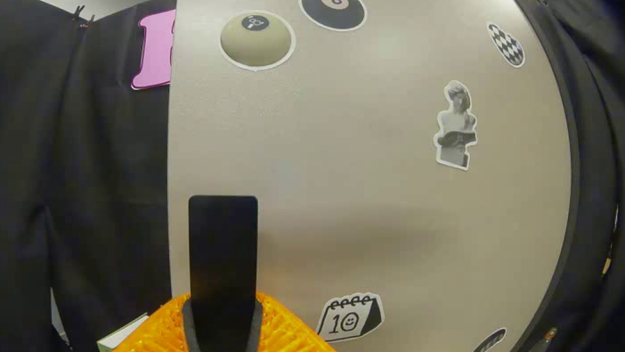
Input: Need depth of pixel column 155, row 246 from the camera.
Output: 64.6 centimeters
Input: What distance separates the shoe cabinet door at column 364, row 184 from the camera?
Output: 18.4 centimeters
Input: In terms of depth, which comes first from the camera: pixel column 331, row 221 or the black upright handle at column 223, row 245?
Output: The black upright handle at column 223, row 245
